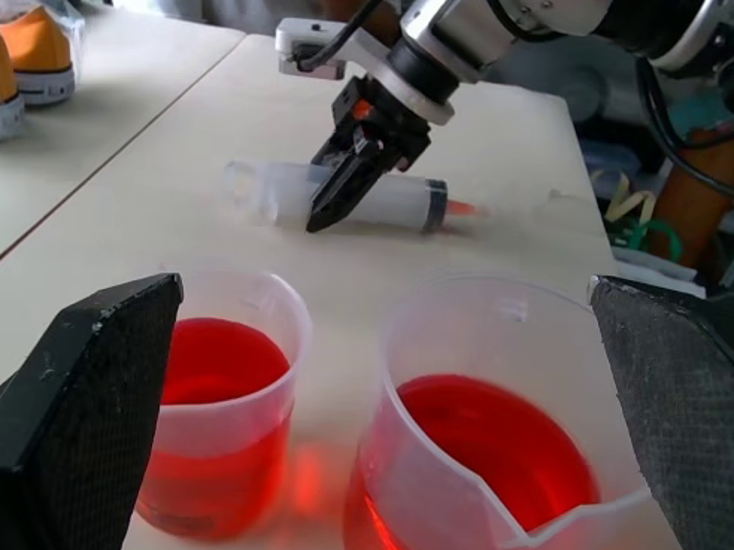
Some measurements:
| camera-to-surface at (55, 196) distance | 38 cm |
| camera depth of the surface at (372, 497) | 20 cm |
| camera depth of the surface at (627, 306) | 9 cm |
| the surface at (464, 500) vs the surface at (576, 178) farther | the surface at (576, 178) |
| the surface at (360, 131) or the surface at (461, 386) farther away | the surface at (360, 131) |
